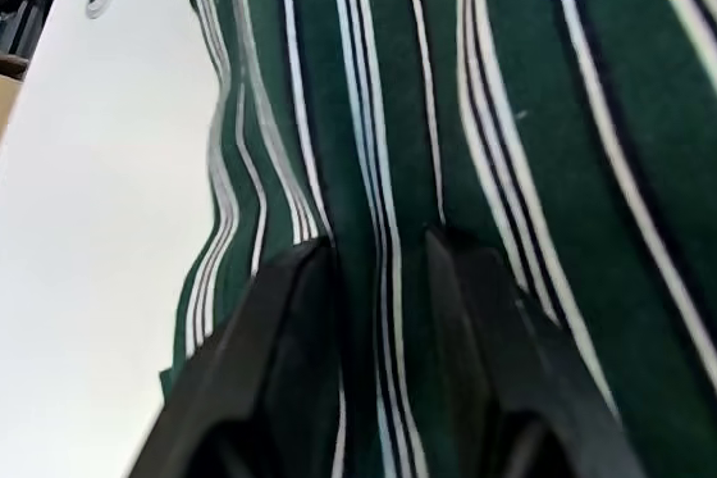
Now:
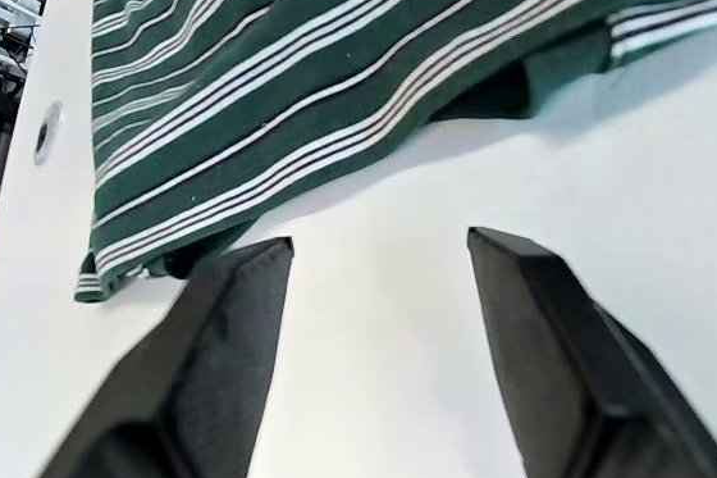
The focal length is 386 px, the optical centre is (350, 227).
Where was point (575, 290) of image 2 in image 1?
on the gripper
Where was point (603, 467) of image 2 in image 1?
on the gripper
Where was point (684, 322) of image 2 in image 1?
out of view
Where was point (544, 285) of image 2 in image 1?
on the gripper
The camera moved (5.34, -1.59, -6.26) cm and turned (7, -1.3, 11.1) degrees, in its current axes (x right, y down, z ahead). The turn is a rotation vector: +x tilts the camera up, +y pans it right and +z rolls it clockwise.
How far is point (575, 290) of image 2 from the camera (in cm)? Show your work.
Match in image 1: it moves with the camera, so can't triangulate
Depth by eye: about 6.4 cm
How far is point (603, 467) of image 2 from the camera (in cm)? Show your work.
Match in image 1: it moves with the camera, so can't triangulate
Depth by eye: about 5.6 cm
